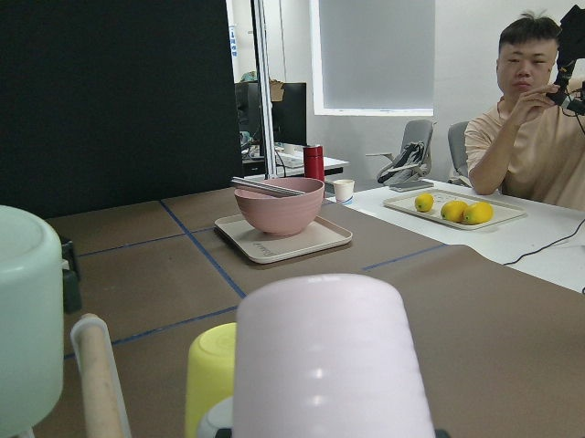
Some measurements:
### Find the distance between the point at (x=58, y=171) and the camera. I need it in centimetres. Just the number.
121.2

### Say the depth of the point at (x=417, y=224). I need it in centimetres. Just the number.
124.4

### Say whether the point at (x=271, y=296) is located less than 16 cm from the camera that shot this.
yep

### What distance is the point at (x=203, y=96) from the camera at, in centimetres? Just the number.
135.7

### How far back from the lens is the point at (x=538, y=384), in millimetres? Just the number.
425

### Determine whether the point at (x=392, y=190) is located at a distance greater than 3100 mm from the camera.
nope

